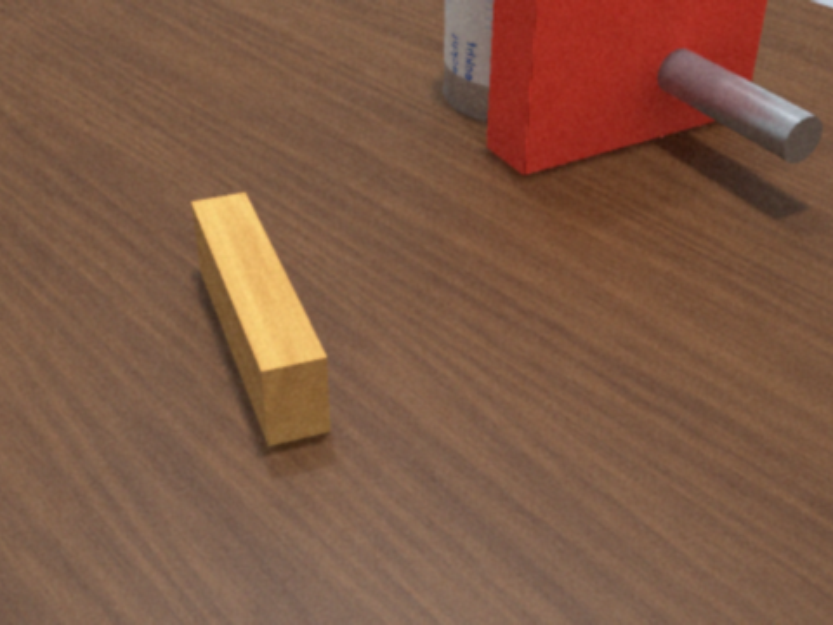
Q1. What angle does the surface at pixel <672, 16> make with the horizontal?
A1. roughly 90°

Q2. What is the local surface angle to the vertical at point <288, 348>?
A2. roughly 90°

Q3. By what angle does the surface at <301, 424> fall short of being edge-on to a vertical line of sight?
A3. roughly 0°

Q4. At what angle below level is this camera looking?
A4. roughly 36°

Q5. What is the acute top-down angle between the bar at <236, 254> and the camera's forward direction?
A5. roughly 21°

